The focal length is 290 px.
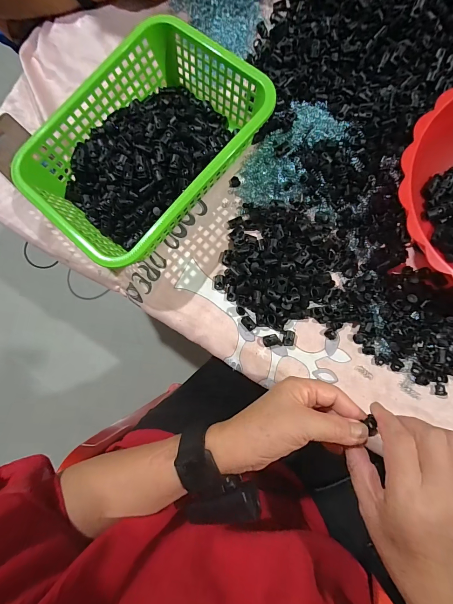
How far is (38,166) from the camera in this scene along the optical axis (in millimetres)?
384

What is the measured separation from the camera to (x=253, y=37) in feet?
1.463

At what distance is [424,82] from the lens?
38.5 cm

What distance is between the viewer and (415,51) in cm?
37.7

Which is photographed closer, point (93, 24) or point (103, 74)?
point (103, 74)

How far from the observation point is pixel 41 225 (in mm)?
432

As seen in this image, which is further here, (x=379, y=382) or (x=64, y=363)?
(x=64, y=363)

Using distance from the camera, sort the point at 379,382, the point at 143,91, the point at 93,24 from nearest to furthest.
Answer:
the point at 379,382, the point at 143,91, the point at 93,24

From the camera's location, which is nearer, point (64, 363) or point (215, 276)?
point (215, 276)

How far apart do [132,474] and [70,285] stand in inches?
29.75

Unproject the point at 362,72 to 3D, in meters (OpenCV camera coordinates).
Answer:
(0.188, -0.316, 0.402)

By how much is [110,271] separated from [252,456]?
0.988 feet

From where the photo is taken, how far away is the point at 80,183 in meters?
0.411

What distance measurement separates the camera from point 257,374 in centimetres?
36.9

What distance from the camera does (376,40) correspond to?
0.391 meters

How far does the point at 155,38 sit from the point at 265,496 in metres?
0.610

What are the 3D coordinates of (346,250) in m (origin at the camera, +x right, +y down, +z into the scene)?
(0.155, -0.067, 0.377)

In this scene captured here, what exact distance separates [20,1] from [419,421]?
82.8 cm

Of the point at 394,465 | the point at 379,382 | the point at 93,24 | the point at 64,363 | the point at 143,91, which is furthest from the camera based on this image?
the point at 64,363

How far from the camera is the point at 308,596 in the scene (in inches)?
10.23

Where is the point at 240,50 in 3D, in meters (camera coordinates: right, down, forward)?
(0.021, -0.381, 0.439)

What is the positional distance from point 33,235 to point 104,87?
0.229 metres

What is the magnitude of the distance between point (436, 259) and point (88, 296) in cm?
87.7
